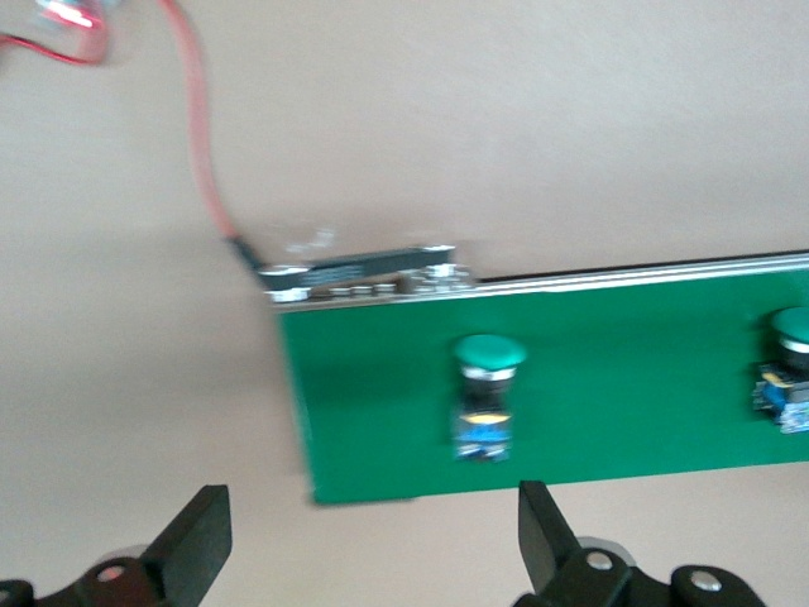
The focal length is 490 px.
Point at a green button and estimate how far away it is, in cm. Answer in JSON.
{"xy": [493, 353], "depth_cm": 31.4}
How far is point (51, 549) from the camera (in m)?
0.452
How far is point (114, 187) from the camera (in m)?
0.355
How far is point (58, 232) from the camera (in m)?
0.364
